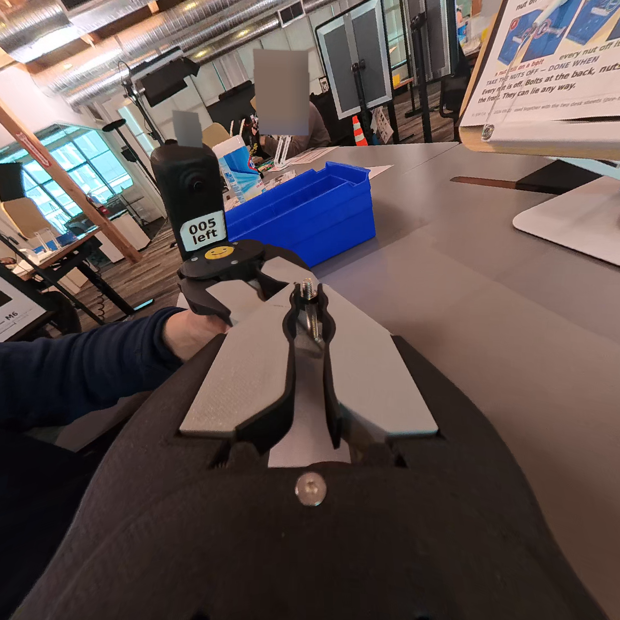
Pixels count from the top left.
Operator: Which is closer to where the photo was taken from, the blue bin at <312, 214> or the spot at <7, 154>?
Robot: blue bin at <312, 214>
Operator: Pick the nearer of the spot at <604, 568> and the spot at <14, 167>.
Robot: spot at <604, 568>
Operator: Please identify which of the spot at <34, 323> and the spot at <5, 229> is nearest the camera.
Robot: spot at <34, 323>
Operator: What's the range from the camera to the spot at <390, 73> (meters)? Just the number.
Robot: 1.038
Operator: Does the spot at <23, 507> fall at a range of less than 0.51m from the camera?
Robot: yes
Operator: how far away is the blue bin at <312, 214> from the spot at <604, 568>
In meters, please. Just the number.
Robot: 0.384
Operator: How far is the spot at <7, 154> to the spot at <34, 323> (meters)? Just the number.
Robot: 6.111
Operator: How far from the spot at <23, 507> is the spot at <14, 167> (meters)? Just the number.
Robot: 2.432
